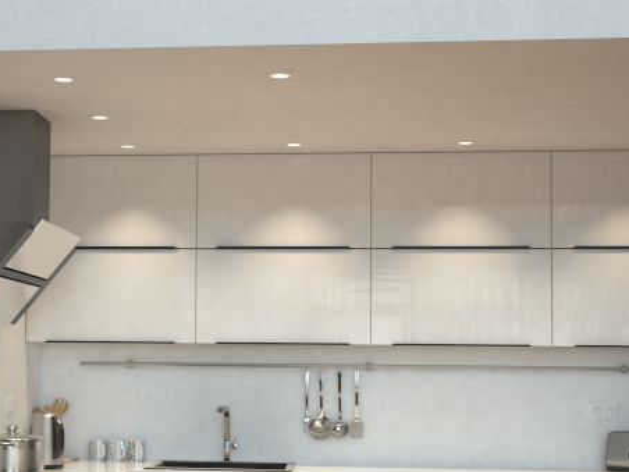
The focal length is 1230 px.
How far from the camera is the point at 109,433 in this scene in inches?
250

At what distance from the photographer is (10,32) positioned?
4113 mm

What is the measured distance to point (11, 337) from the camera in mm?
5832

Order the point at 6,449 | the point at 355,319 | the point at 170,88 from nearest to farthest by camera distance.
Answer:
the point at 170,88 < the point at 6,449 < the point at 355,319

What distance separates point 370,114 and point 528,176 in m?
1.21

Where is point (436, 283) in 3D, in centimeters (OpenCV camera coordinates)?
(59, 23, 608)

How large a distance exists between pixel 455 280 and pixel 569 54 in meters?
1.99

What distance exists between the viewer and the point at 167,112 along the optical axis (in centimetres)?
514

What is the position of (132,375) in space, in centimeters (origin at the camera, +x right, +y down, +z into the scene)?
(-95, 73, 638)

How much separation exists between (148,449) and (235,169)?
153 centimetres

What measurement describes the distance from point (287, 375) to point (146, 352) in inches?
29.3

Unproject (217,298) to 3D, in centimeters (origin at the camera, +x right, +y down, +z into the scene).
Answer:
(-48, 31, 609)

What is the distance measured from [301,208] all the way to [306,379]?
0.89 meters

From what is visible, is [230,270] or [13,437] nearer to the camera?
[13,437]

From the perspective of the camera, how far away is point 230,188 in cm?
615

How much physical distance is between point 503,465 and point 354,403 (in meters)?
0.80

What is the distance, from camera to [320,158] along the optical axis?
20.2ft

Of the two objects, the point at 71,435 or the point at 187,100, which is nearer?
the point at 187,100

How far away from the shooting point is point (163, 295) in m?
6.10

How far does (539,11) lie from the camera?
13.4 feet

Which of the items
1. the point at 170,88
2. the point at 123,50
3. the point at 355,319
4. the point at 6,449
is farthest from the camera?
the point at 355,319

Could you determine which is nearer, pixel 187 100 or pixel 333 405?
pixel 187 100

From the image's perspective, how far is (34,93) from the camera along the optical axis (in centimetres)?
477
